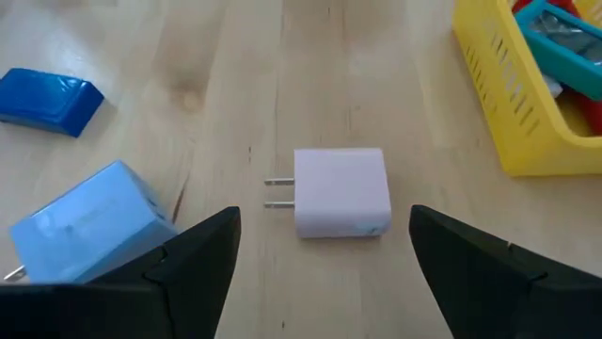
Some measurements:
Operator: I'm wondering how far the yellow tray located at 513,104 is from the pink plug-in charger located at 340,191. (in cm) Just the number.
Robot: 9.7
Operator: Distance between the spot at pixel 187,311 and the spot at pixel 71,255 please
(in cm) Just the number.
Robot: 9.5
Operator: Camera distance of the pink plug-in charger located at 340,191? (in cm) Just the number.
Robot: 13.5
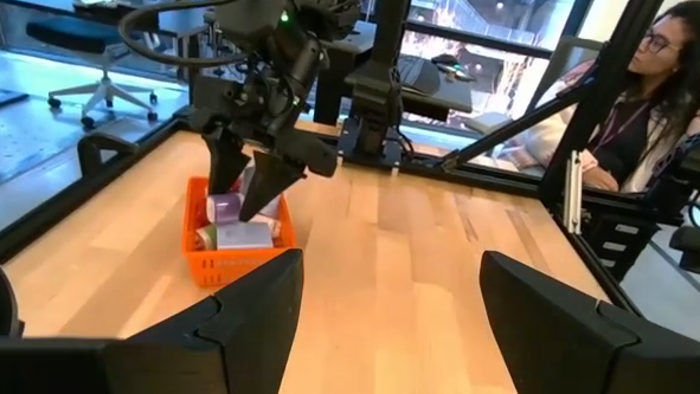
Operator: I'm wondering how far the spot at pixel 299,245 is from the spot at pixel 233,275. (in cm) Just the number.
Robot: 11.3
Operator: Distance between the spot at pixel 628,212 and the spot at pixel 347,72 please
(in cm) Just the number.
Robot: 74.7
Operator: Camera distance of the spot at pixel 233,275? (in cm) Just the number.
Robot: 40.6
